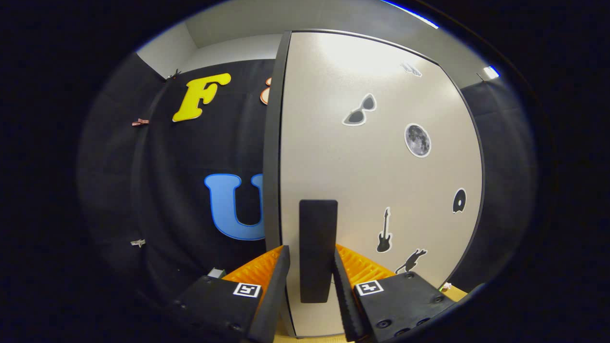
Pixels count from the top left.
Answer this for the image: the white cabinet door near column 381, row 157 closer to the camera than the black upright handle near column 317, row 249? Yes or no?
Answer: no
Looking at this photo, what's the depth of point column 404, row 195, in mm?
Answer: 143 mm from the camera.
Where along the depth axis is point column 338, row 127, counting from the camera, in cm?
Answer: Roughly 14.7 cm from the viewpoint.
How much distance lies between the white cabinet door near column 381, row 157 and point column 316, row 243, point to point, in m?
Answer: Somewhere around 0.115 m.
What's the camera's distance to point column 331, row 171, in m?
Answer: The depth is 0.145 m.
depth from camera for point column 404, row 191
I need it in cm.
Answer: Depth: 14.3 cm.
